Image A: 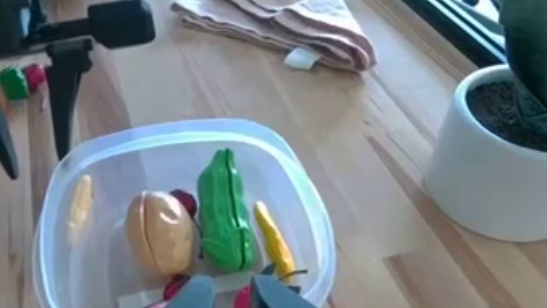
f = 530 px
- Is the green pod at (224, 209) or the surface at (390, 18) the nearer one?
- the green pod at (224, 209)
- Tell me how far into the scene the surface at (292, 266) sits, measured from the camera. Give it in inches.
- 13.8 inches
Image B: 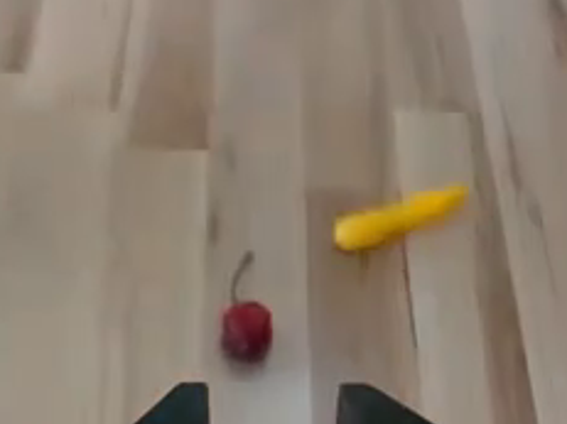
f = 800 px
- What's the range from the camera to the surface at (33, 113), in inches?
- 14.8 inches
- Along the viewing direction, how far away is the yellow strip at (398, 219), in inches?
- 13.8 inches
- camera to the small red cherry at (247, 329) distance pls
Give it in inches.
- 12.1 inches
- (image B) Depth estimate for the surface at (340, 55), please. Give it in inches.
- 16.5 inches
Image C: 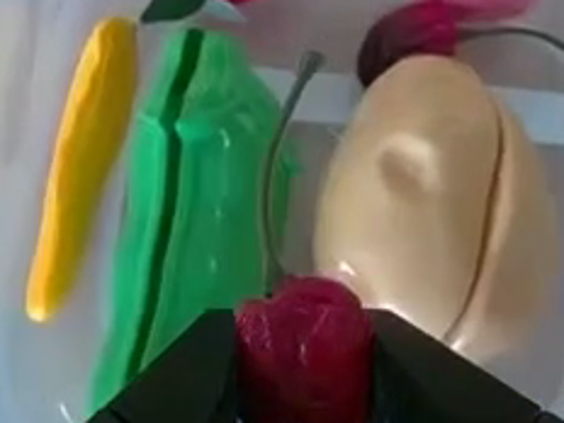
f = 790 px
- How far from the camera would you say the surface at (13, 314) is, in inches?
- 7.1 inches
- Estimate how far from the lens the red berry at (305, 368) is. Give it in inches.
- 3.6 inches
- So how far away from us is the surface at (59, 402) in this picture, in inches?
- 6.7 inches
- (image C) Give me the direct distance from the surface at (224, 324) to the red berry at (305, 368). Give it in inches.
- 0.5 inches
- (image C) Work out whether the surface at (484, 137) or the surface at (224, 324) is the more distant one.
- the surface at (484, 137)
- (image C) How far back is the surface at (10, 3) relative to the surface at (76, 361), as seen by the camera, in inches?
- 1.1 inches
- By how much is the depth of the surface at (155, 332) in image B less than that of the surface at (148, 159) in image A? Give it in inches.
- 3.9 inches
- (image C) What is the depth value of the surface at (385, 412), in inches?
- 3.6 inches
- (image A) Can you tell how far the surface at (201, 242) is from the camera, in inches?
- 14.3 inches
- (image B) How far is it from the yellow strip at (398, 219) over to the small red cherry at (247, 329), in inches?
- 3.5 inches
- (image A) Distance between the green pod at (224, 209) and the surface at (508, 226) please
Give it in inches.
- 7.5 inches
